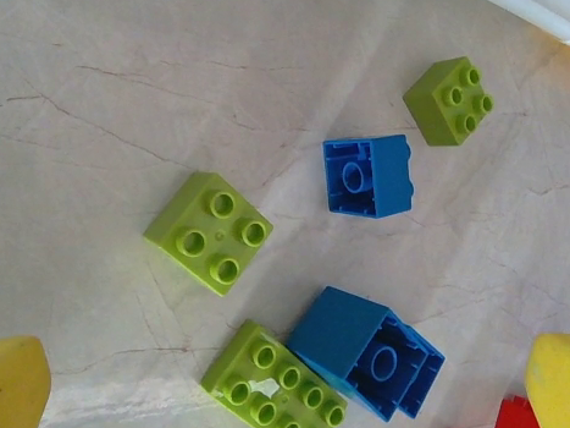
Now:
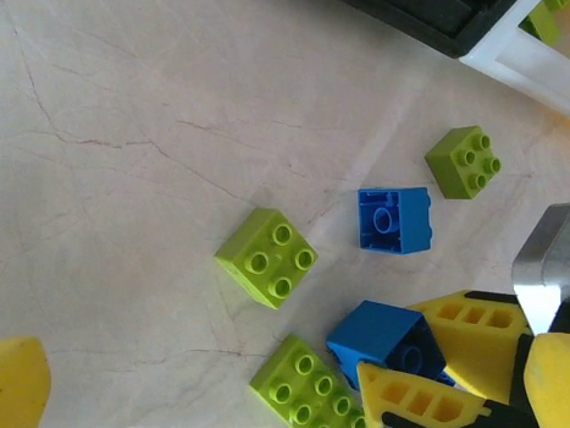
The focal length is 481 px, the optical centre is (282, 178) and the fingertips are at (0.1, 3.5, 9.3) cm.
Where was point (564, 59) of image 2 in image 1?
out of view
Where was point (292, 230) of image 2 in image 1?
[236, 199]
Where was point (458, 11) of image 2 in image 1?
out of view
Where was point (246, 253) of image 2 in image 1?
[176, 232]
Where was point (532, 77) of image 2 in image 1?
out of view
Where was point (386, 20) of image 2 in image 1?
out of view
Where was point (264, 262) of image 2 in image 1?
[201, 241]
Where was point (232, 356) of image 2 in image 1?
[176, 353]
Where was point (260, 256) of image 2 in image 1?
[195, 234]
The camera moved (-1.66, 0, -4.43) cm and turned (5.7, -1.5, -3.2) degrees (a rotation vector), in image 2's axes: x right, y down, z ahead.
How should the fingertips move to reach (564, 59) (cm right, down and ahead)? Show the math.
In image 1: out of view, so can't triangulate
Estimated depth ≈ 27.5 cm
Right of the camera ≈ 16.3 cm
Down from the camera ≈ -6.9 cm
From the fingertips = (right, down, depth) − fingertips = (16.3, -6.9, 27.5) − (0.1, 3.5, 9.3) = (16.2, -10.4, 18.2) cm
Between the fingers? no
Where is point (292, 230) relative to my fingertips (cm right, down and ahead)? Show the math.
In image 1: (236, 199)
Lens distortion: small
Corrected for the turn = (236, 199) rotated by (-5.7, 1.5, 3.2) degrees = (246, 245)
Disparity in x = 246 − 292 = -46 px
Pixels from centre = 246 − 282 = -36 px
Depth = (focal length × move right − pixels from centre × move ahead) / disparity = (481 × (-1.66) − (-36) × (-4.43)) / (-46) = (-798.46 − 159.48) / (-46) = -957.94 / (-46) = 20.8 cm
Right of the camera = (x − centre x) × depth / focal length = (292 − 282) × 20.8 / 481 = 0.4 cm
Down from the camera = (y − centre y) × depth / focal length = (230 − 178) × 20.8 / 481 = 2.2 cm
From the fingertips = (right, down, depth) − fingertips = (0.4, 2.2, 20.8) − (0.1, 3.5, 9.3) = (0.3, -1.3, 11.5) cm
Between the fingers? no
